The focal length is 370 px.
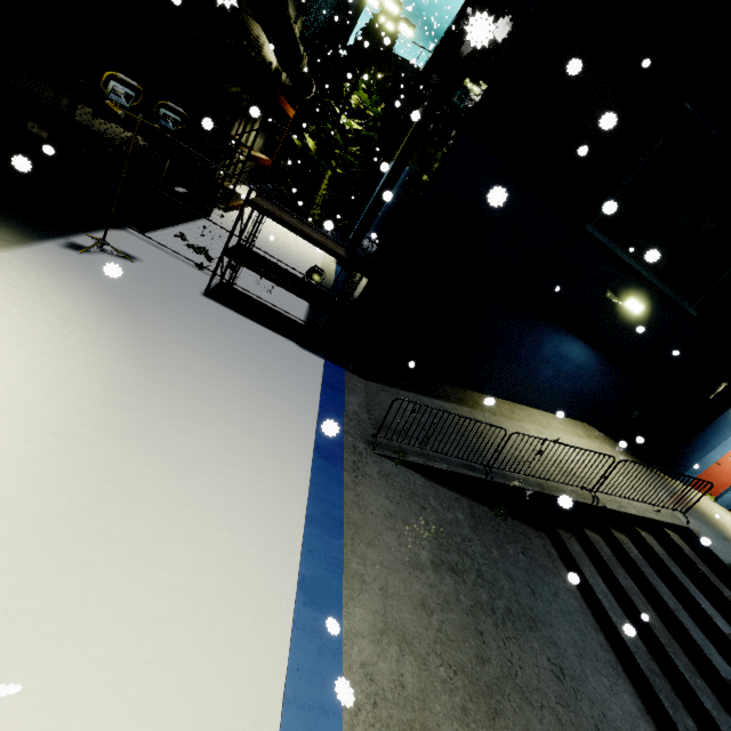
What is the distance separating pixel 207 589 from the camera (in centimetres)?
303

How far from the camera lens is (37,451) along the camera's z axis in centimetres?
318

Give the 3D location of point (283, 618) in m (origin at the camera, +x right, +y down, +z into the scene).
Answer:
(-0.71, 2.20, 3.18)

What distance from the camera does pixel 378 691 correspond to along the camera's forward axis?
10.2 feet

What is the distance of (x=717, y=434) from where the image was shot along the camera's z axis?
10.1 metres

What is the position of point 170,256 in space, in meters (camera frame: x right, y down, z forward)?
(-4.23, -2.37, 7.95)

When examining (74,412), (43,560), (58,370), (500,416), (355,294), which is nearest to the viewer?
(43,560)

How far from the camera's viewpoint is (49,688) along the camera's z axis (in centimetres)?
215

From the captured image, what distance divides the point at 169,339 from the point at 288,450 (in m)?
2.52

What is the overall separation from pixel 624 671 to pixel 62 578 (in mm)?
6810

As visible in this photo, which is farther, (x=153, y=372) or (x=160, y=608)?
(x=153, y=372)

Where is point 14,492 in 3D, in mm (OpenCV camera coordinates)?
(-2733, 991, 2844)

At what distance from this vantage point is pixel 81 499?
10.1 feet

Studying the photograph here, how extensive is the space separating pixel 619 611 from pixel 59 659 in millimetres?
7175

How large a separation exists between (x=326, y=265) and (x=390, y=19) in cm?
1140

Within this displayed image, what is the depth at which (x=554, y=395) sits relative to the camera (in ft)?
32.5

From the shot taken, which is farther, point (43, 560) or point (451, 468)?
point (451, 468)

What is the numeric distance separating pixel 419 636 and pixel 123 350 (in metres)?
4.88

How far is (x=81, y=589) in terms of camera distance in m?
2.60

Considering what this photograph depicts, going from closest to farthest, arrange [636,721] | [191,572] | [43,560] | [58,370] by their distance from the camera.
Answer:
[43,560]
[191,572]
[58,370]
[636,721]

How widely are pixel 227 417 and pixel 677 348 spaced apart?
10953mm

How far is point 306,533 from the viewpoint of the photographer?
13.1ft

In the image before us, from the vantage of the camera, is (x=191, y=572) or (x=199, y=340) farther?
(x=199, y=340)
